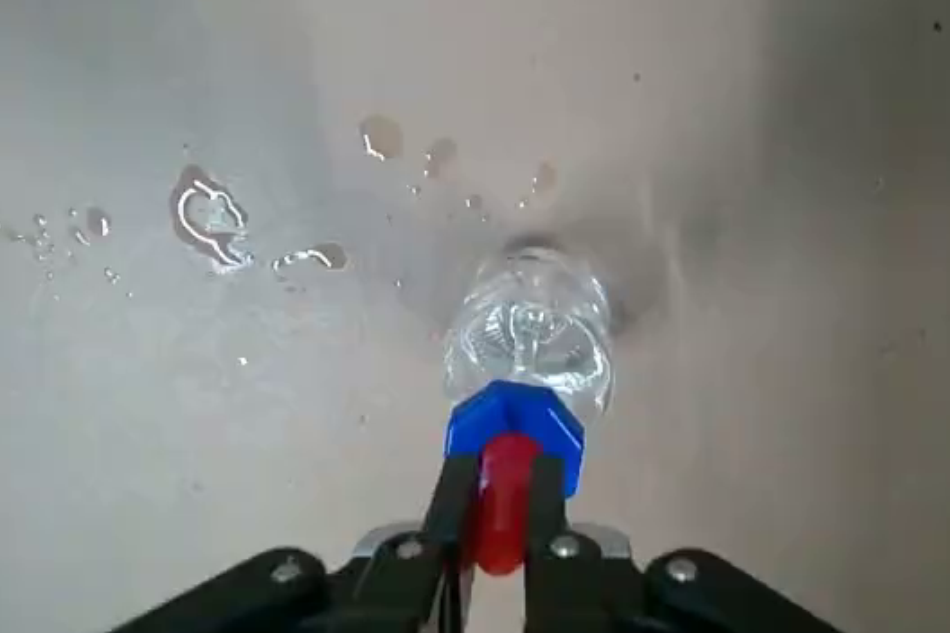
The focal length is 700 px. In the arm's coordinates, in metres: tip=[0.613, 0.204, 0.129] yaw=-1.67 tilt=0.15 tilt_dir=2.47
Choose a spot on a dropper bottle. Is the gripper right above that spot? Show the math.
Dropper bottle: at (529, 333)
Going straight down, the gripper lands at: (507, 489)
Error right in the picture ~ -0.002 m
Error up in the picture ~ 0.012 m
Picture right, in the arm's axes = (cos(yaw), sin(yaw)) = (cos(-1.67), sin(-1.67)) = (-0.099, -0.995)
Picture up, in the arm's axes = (-sin(yaw), cos(yaw)) = (0.995, -0.099)
Move = error right * picture right + error up * picture up = -0.002 * (-0.099, -0.995) + 0.012 * (0.995, -0.099) = (0.012, 0.001) m
New position = tip + move = (0.613, 0.204) + (0.012, 0.001) = (0.625, 0.205) m
Length of the move = sqrt(0.012**2 + 0.001**2) = 0.012 m
Lined up (within 0.02 m)? 0.012 < 0.02, so yes
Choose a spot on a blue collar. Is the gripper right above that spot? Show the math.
Blue collar: at (511, 428)
Going straight down, the gripper lands at: (507, 489)
Error right in the picture ~ -0.002 m
Error up in the picture ~ 0.006 m
Picture right, in the arm's axes = (cos(yaw), sin(yaw)) = (cos(-1.67), sin(-1.67)) = (-0.099, -0.995)
Picture up, in the arm's axes = (-sin(yaw), cos(yaw)) = (0.995, -0.099)
Move = error right * picture right + error up * picture up = -0.002 * (-0.099, -0.995) + 0.006 * (0.995, -0.099) = (0.006, 0.001) m
New position = tip + move = (0.613, 0.204) + (0.006, 0.001) = (0.619, 0.205) m
Length of the move = sqrt(0.006**2 + 0.001**2) = 0.006 m
Lined up (within 0.02 m)? 0.006 < 0.02, so yes
